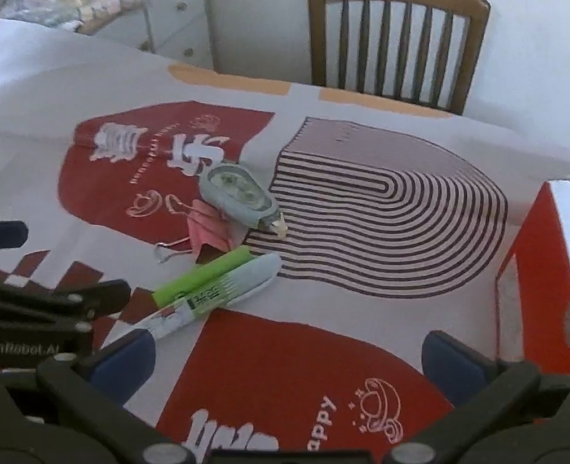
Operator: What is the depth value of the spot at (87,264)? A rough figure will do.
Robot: Depth: 33 cm.
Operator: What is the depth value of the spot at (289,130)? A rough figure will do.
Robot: Depth: 44 cm.
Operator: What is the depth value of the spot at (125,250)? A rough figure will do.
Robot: Depth: 34 cm.
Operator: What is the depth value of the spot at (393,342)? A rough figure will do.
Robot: Depth: 28 cm.
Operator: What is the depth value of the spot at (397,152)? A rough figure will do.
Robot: Depth: 41 cm.
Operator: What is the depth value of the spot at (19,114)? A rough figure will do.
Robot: Depth: 51 cm.
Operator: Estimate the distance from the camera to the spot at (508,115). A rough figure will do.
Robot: Depth: 105 cm.
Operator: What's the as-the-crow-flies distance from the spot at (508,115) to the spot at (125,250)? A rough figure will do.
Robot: roughly 111 cm
